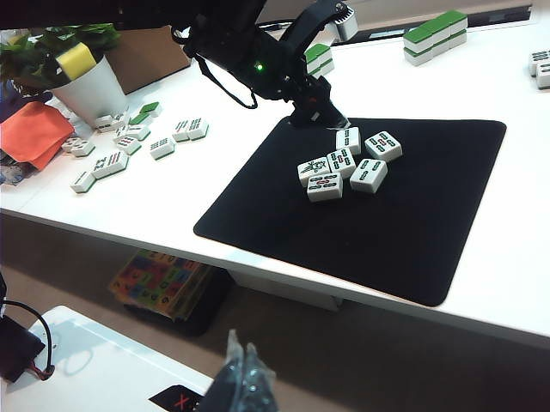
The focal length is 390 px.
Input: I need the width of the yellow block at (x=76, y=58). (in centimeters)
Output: 7.6
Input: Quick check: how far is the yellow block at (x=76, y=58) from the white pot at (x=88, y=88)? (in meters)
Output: 0.070
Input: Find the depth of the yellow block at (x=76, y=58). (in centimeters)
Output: 89.6
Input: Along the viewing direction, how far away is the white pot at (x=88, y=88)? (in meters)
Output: 0.933
